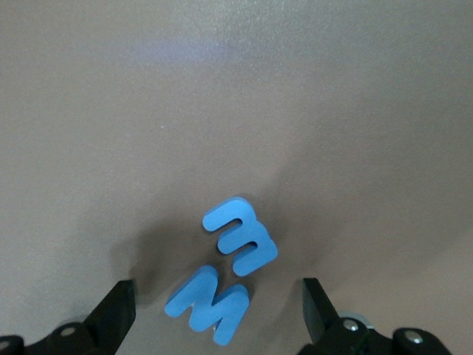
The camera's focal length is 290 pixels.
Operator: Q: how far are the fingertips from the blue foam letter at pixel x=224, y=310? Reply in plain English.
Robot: The blue foam letter at pixel x=224, y=310 lies roughly 21mm from the fingertips.
